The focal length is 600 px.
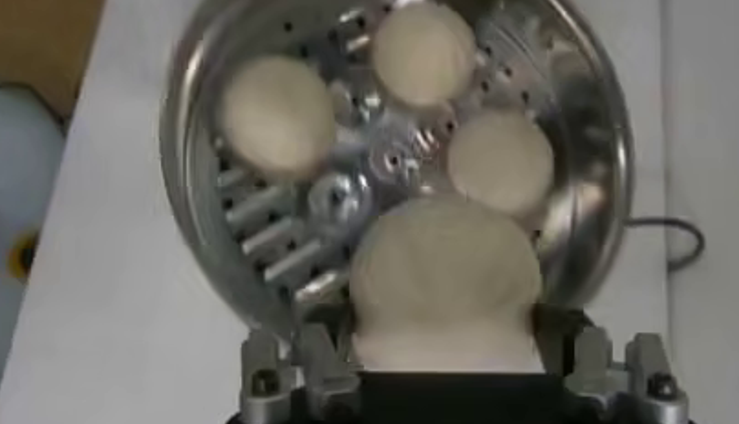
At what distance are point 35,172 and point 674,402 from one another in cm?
109.3

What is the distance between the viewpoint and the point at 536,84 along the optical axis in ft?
1.39

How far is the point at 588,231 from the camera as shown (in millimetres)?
368

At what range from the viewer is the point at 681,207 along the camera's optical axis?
60.7cm

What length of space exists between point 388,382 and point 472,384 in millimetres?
23

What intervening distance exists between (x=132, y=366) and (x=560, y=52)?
41.7cm

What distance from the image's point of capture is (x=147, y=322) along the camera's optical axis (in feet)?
1.71

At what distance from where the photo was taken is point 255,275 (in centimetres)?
39.3

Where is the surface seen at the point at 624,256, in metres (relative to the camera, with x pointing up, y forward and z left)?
(-0.046, 0.601, -0.263)

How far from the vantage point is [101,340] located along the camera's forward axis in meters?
0.51

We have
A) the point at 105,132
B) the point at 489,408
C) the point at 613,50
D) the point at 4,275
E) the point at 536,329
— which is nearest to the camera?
the point at 489,408

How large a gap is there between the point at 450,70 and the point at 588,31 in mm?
96

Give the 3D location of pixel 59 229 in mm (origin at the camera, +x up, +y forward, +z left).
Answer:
(-14, 525, 260)

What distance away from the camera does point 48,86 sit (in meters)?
1.29

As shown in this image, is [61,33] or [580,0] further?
[61,33]

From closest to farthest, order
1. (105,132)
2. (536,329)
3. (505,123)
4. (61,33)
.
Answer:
(536,329) < (505,123) < (105,132) < (61,33)

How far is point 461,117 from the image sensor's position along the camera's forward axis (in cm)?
43.2

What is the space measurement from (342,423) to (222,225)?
26.2 centimetres

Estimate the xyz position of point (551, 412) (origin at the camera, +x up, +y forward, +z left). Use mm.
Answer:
(-50, 151, -46)

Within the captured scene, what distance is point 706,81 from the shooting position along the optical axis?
591mm

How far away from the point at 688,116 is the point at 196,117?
512 mm

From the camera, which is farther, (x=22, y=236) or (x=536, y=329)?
(x=22, y=236)

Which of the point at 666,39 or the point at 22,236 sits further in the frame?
the point at 22,236
